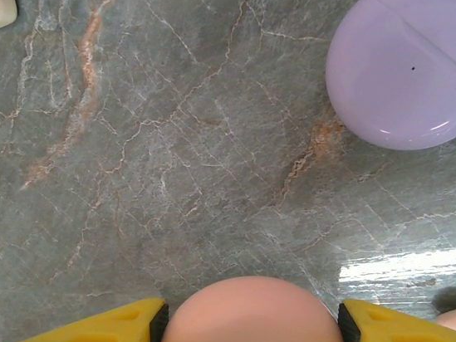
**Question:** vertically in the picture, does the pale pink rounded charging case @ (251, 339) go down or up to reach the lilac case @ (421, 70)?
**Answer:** Up.

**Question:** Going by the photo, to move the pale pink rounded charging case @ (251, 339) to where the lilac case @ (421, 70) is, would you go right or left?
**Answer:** Right.

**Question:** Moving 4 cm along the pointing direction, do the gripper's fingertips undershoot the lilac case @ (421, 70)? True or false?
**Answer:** False.

